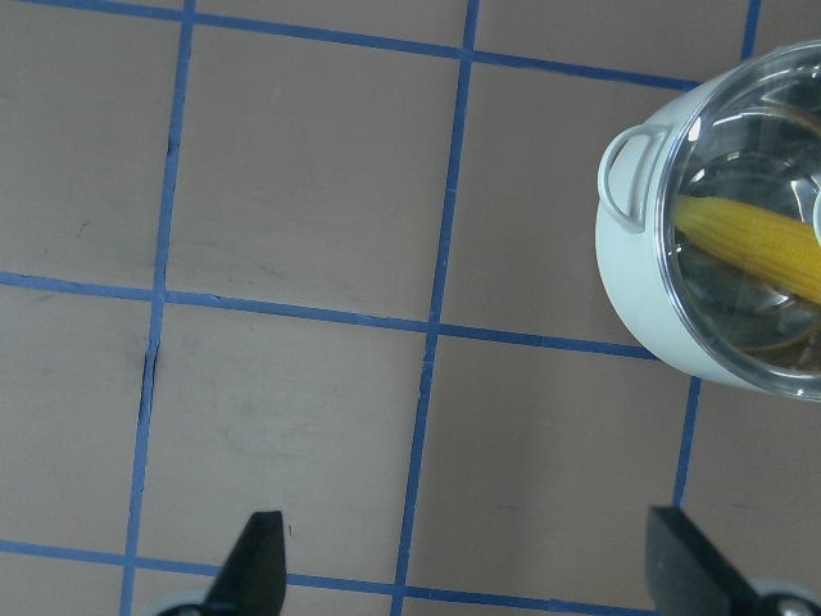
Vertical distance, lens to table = 52.0cm
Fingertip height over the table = 36.3cm
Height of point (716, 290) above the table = 5.6cm
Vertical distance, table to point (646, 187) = 11.7cm
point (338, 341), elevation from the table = 0.0cm
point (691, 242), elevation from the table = 6.8cm
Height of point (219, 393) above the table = 0.0cm
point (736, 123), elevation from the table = 6.7cm
